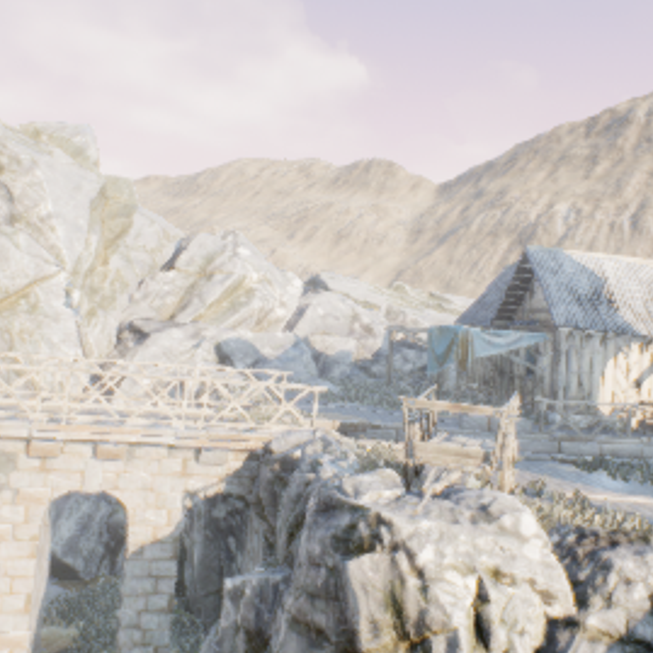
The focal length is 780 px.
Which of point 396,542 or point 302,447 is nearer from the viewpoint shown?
point 396,542

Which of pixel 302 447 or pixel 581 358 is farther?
pixel 581 358

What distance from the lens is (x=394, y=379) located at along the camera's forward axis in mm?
36957

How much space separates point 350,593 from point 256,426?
7809 mm

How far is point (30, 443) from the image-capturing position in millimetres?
17055

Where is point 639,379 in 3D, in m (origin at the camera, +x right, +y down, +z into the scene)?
(11.39, 1.88, 28.20)

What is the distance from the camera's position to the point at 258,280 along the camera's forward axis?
40.8m

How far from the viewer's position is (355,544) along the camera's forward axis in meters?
11.0

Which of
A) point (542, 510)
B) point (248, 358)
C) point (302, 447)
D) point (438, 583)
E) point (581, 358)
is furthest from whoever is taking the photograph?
point (248, 358)

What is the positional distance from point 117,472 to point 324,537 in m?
7.47

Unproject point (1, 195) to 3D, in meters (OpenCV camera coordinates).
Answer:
(-15.07, -6.16, 35.99)

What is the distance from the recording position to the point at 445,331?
29053 millimetres

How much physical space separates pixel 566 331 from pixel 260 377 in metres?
13.0

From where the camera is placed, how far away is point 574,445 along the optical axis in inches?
894

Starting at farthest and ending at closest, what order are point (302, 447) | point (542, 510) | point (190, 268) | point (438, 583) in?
point (190, 268) → point (302, 447) → point (542, 510) → point (438, 583)

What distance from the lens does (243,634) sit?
14324mm

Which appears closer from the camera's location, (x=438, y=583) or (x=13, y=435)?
(x=438, y=583)

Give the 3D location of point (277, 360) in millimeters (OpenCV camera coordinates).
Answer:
(-2193, 1468, 35677)

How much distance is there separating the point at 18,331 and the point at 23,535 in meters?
18.2

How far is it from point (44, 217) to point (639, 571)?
108 feet

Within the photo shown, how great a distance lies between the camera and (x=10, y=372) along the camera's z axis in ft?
107

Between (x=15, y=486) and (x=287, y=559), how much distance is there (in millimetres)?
6689

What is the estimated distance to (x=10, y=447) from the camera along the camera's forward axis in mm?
16958
